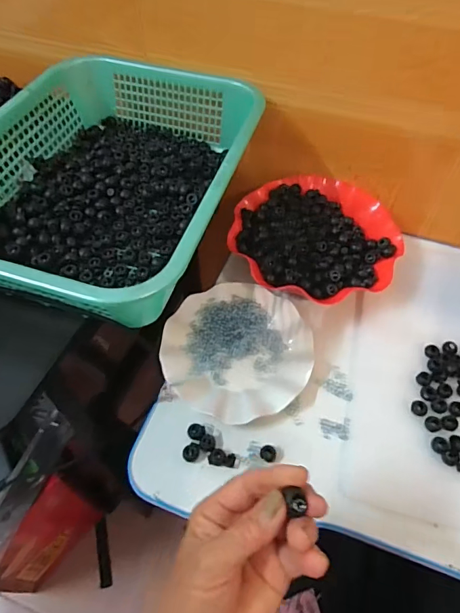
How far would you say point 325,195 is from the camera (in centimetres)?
63.1

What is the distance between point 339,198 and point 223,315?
26.3 centimetres

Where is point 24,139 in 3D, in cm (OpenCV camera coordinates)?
(-26.3, -21.6, 52.9)

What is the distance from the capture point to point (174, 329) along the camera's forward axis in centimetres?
53.4

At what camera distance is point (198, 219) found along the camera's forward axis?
1.299 ft

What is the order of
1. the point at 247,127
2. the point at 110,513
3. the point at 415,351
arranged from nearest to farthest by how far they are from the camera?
1. the point at 247,127
2. the point at 415,351
3. the point at 110,513

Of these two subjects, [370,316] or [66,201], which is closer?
[66,201]

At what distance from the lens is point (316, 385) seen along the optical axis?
1.677ft

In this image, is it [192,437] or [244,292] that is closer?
[192,437]

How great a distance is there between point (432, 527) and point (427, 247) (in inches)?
15.46

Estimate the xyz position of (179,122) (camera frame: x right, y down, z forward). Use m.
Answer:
(-0.076, -0.282, 0.624)

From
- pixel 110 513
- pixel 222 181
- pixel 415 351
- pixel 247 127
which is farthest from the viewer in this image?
pixel 110 513

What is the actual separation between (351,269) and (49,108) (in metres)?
0.47

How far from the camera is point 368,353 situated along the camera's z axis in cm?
53.6

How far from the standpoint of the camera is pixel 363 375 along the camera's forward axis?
0.52m

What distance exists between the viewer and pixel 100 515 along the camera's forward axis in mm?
1023

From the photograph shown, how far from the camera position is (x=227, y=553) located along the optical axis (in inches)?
10.32

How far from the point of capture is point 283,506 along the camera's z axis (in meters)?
0.27

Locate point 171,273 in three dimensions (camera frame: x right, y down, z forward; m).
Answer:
(-0.050, -0.029, 0.358)

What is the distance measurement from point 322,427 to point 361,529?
10.4 centimetres

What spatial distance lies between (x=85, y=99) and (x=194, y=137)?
16.5cm

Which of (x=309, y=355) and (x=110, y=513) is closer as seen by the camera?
(x=309, y=355)

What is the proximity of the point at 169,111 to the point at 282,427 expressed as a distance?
0.48 metres
